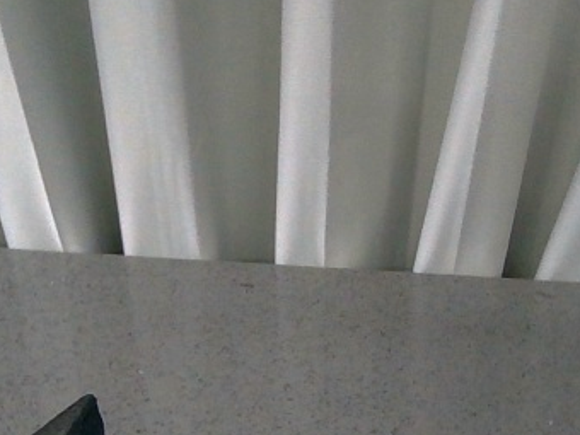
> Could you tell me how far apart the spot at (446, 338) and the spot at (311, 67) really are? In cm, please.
25.0 cm
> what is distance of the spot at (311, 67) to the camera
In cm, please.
55.7 cm
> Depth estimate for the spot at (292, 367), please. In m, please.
0.531 m
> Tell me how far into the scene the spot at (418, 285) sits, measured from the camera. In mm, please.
637 mm
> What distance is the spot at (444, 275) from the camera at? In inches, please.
25.8 in
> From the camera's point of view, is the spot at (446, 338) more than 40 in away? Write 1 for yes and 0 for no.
0
